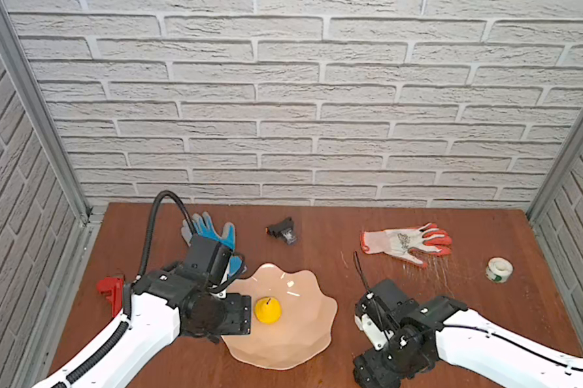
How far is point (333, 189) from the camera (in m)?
1.238
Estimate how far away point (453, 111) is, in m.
1.067
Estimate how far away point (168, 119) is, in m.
1.079
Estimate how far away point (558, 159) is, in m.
1.148
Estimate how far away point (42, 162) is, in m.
1.081
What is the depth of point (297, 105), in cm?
105.6
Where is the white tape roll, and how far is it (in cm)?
(498, 268), 111.0 cm
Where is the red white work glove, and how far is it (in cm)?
(401, 243), 117.9 cm
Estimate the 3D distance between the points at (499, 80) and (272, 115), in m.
0.494
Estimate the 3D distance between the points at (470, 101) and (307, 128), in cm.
36.4
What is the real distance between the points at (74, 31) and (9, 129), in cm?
23.5
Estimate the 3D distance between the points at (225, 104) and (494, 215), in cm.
75.3
